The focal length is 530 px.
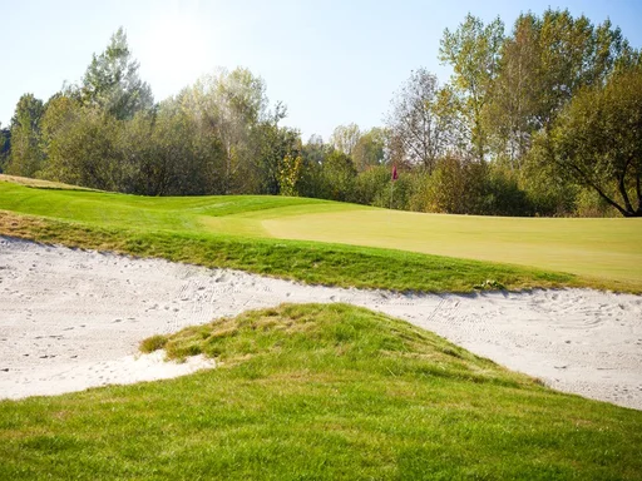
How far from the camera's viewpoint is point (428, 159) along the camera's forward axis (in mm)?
64139

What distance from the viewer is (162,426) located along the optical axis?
5471 millimetres

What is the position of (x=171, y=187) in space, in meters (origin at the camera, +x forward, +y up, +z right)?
(55.61, 5.58, -15.71)

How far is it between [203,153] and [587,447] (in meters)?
55.7

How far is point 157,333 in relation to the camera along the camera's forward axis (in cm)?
1142

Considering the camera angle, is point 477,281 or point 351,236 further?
point 351,236

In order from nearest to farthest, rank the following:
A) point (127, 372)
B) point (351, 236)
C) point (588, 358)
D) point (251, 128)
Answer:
point (127, 372), point (588, 358), point (351, 236), point (251, 128)

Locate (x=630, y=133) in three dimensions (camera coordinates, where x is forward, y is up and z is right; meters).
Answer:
(40.04, 7.89, 22.73)

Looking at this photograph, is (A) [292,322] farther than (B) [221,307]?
No

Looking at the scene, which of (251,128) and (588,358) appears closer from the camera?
(588,358)

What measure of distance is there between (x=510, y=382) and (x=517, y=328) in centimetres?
479

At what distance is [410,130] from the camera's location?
64.3 m

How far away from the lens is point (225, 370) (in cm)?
816

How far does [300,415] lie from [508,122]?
5825cm

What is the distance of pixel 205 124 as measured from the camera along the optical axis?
68912 millimetres

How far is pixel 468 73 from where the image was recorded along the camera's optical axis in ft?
201

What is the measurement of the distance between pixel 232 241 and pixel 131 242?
3.25 m

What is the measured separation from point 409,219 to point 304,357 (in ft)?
70.7

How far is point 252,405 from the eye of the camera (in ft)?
20.4

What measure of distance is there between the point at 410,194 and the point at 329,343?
4909cm

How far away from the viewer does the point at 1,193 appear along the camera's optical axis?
80.2 feet

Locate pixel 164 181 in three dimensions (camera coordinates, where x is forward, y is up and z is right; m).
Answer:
(55.37, 6.21, -16.30)

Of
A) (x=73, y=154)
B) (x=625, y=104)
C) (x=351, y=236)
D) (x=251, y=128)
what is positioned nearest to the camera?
(x=351, y=236)
